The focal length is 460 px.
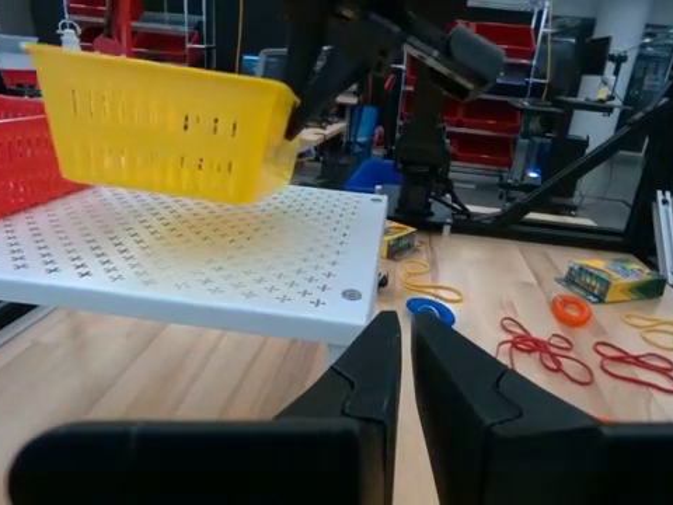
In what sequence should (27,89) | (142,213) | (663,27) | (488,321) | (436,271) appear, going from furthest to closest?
(663,27) → (27,89) → (436,271) → (488,321) → (142,213)

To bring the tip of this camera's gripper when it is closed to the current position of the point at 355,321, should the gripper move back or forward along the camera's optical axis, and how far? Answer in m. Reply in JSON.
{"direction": "forward", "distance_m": 0.094}

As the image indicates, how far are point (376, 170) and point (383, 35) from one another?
2.061 metres

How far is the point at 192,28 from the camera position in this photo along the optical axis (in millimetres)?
3843

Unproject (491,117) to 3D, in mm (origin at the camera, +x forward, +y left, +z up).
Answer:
(3652, -1275, 1110)

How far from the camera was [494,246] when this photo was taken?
0.698 meters

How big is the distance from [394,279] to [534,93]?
12.353 ft

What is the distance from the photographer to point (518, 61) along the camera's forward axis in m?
3.640

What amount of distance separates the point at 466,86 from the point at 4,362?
1.334 feet

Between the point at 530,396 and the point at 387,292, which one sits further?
the point at 387,292

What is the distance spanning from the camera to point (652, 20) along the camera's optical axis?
3.317m

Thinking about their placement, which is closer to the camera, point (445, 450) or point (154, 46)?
point (445, 450)

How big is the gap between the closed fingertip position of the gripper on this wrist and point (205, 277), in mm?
149

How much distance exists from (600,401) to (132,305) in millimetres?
365

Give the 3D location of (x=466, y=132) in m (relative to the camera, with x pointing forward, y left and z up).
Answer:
(3.693, -1.076, 0.990)

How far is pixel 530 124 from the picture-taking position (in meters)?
3.614

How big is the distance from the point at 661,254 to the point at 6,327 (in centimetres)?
80.4

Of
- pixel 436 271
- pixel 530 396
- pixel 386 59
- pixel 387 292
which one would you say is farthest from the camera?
pixel 436 271

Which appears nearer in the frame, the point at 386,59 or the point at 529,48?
the point at 386,59

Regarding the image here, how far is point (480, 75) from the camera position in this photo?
247 mm

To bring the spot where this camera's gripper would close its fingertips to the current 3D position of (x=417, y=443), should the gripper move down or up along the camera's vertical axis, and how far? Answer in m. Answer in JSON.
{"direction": "down", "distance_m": 0.115}

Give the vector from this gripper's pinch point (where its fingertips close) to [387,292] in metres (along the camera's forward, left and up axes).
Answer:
(0.422, -0.044, -0.027)

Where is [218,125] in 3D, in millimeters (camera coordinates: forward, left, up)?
(241, 61, 66)

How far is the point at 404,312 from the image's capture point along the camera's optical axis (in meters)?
0.489

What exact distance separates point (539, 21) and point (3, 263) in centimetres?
427.8

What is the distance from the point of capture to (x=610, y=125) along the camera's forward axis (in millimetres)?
3539

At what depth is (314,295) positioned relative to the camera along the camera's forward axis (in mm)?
222
